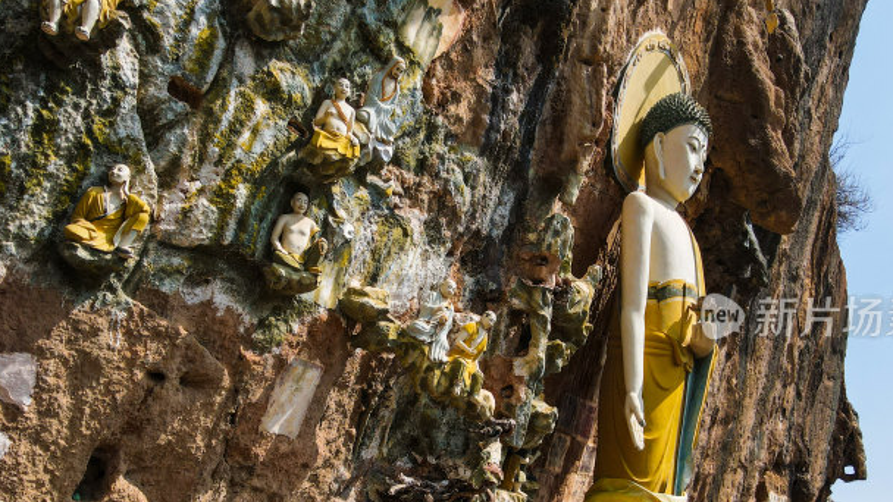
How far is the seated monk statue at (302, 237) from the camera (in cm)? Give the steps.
Edges: (298, 191), (298, 270)
Real span ≈ 33.9 cm
Span in pixels = 270 - 191 = 79 px
Focal length ≈ 930 px
Distance from the camera = focal length · real span / span in pixels = 930 · 33.9 / 79 = 399.1 cm
